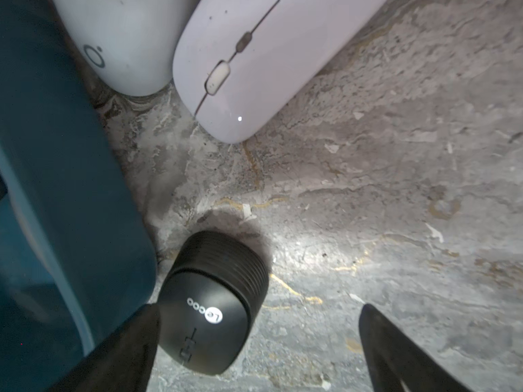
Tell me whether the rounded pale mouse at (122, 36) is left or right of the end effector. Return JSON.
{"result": "left"}

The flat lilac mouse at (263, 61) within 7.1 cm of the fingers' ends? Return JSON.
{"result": false}

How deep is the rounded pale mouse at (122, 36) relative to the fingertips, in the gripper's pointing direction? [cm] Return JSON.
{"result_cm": 5.9}

